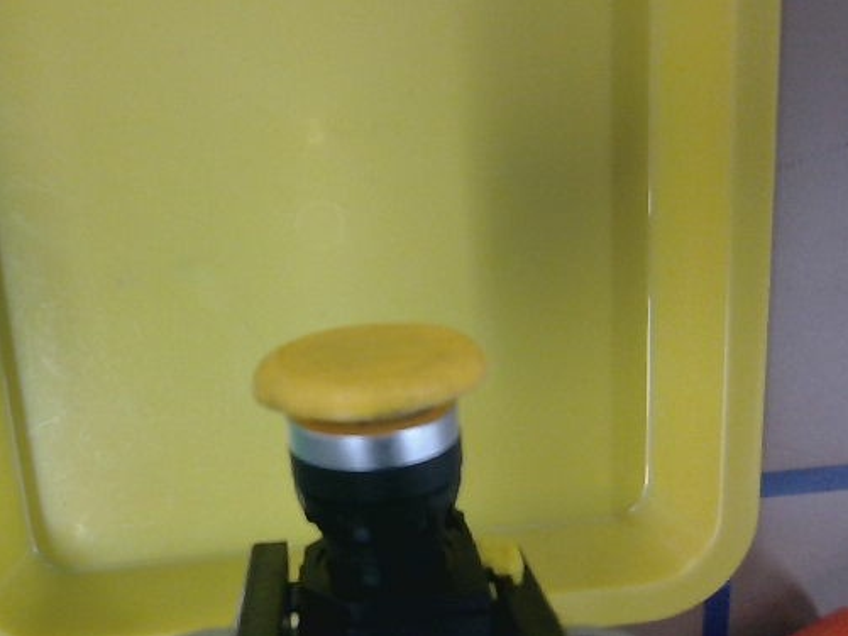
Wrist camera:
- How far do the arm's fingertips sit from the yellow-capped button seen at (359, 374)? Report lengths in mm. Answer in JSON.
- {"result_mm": 54}
